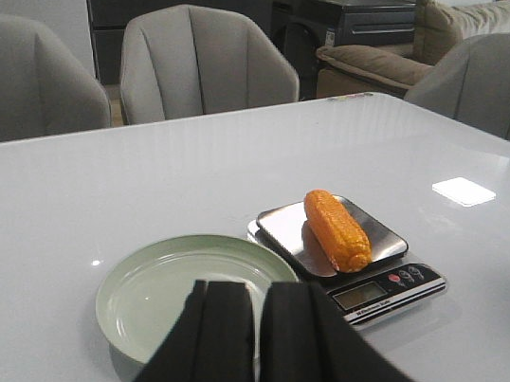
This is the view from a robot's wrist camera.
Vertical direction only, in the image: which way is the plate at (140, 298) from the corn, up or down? down
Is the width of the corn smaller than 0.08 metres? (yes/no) Yes.
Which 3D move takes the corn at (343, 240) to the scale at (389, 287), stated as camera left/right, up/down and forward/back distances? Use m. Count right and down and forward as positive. [+0.050, +0.050, +0.018]
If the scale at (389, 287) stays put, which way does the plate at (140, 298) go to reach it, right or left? right
